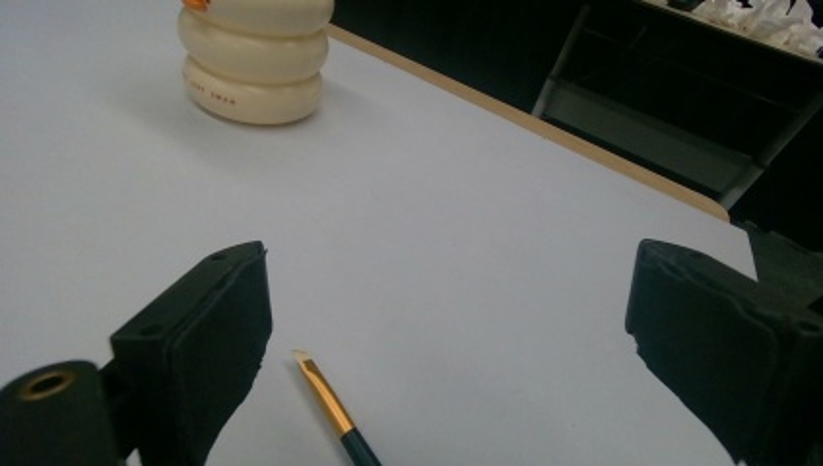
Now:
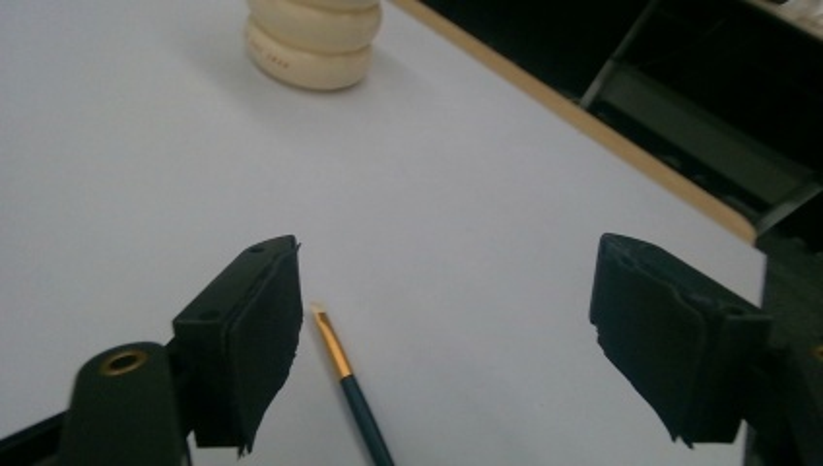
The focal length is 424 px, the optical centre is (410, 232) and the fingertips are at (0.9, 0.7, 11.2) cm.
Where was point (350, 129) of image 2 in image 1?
[310, 160]
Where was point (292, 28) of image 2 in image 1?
[234, 61]
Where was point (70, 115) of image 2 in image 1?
out of view
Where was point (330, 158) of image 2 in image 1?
[293, 191]
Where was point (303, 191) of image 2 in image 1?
[266, 227]
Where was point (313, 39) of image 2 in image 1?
[258, 71]
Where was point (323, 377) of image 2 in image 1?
[319, 434]
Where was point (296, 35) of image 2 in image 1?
[239, 69]
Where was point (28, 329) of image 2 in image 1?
out of view
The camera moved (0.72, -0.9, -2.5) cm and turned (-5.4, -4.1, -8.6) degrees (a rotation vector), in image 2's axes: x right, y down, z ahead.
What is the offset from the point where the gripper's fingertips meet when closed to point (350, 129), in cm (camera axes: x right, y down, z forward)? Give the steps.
In image 1: (310, 160)
Lens distortion: small
With the camera's turn undone = (310, 160) rotated by (5.4, 4.1, 8.6) degrees = (355, 107)
Parallax in y = 107 - 129 = -22 px
Pixels from centre = 107 - 232 = -125 px
Depth = (focal length * move down - pixels from centre * move ahead) / parallax = (424 * (-0.9) - (-125) * (-2.5)) / (-22) = (-381.6 - 312.5) / (-22) = -694.1 / (-22) = 31.6 cm
Right of the camera = (x - centre x) * depth / focal length = (350 - 410) * 31.6 / 424 = -4.5 cm
Down from the camera = (y - centre y) * depth / focal length = (129 - 232) * 31.6 / 424 = -7.7 cm
From the fingertips = (right, down, depth) - fingertips = (-4.5, -7.7, 31.6) - (0.9, 0.7, 11.2) = (-5.4, -8.4, 20.4) cm
Would closing now pinch that exact spot? no
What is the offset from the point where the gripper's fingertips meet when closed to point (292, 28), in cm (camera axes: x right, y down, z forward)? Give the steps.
In image 1: (234, 61)
Lens distortion: small
With the camera's turn undone = (234, 61) rotated by (5.4, 4.1, 8.6) degrees = (292, -5)
Parallax in y = -5 - 28 = -33 px
Pixels from centre = -5 - 232 = -237 px
Depth = (focal length * move down - pixels from centre * move ahead) / parallax = (424 * (-0.9) - (-237) * (-2.5)) / (-33) = (-381.6 - 592.5) / (-33) = -974.1 / (-33) = 29.5 cm
Right of the camera: about -8.3 cm
Down from the camera: about -14.4 cm
From the fingertips = (right, down, depth) - fingertips = (-8.3, -14.4, 29.5) - (0.9, 0.7, 11.2) = (-9.2, -15.1, 18.3) cm
Would closing now pinch that exact spot? no
